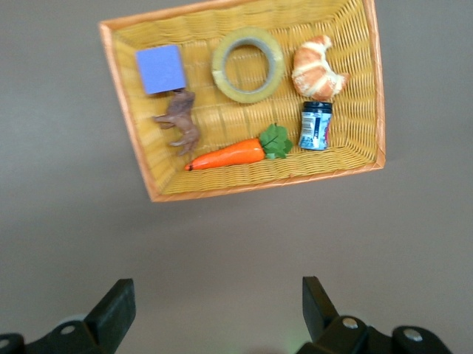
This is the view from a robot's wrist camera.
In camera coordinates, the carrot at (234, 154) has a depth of 49.0 cm.
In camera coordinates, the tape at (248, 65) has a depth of 48.0 cm.
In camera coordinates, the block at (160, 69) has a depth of 41.5 cm.
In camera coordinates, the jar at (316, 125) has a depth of 46.0 cm.
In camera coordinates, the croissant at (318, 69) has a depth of 43.9 cm.
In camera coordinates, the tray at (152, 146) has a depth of 47.5 cm.
